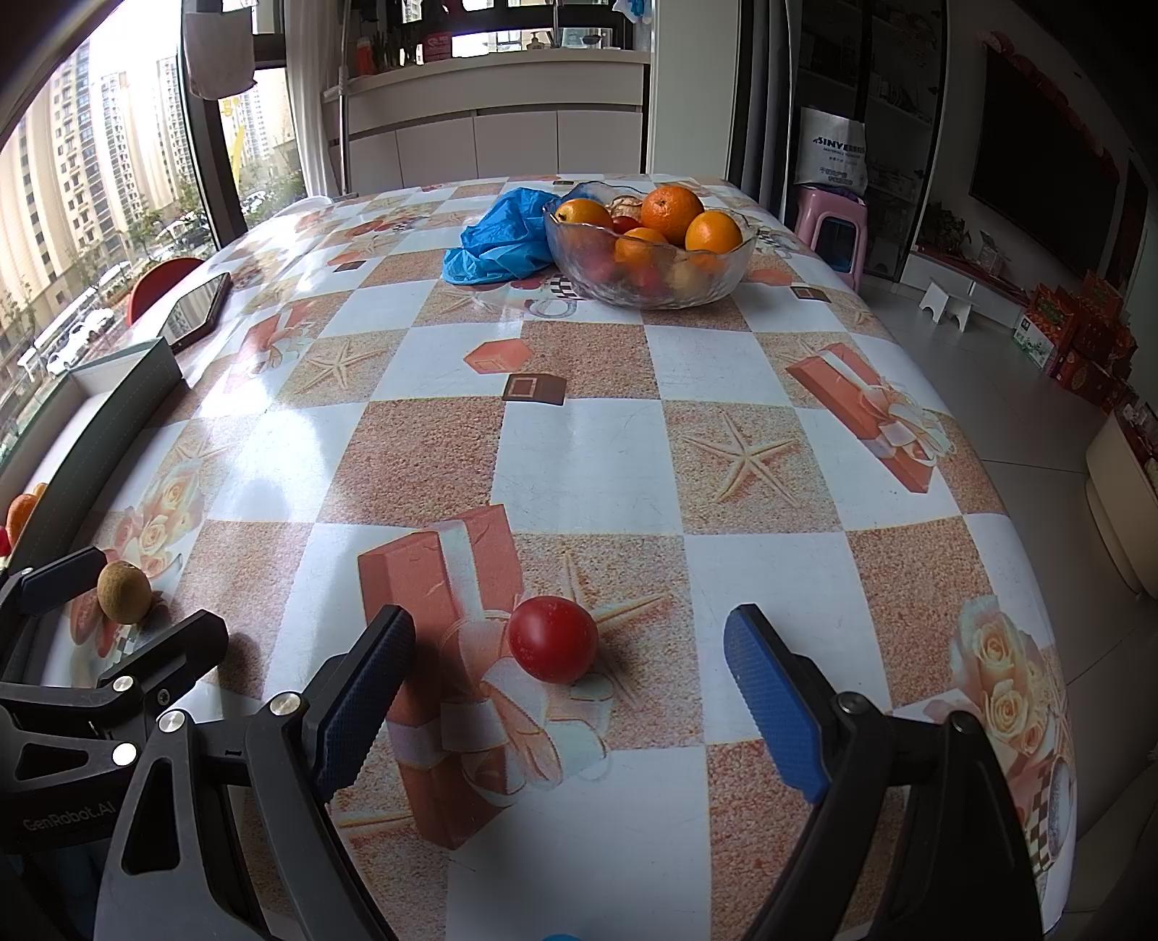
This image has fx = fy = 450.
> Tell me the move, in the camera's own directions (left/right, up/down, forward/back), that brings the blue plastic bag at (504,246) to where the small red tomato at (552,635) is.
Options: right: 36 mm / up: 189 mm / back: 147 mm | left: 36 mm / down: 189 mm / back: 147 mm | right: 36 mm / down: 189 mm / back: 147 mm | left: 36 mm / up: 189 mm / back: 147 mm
right: 36 mm / down: 189 mm / back: 147 mm
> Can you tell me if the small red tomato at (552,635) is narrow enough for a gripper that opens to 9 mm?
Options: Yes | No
No
